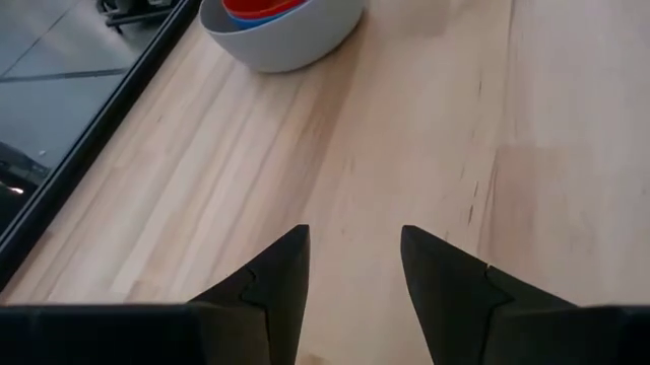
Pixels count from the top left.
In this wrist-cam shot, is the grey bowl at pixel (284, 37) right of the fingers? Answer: nope
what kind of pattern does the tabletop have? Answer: Wood grain in strips, with a few dark flecks.
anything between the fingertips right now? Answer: No, nothing there.
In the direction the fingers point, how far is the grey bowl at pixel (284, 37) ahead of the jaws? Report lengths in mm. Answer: Around 195 mm to go.
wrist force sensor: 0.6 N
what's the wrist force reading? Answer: The wrist force sensor reads 0.6 N.
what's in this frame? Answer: A black two-finger gripper over a light wooden surface, with a pale grey bowl holding red and blue items at the top edge.
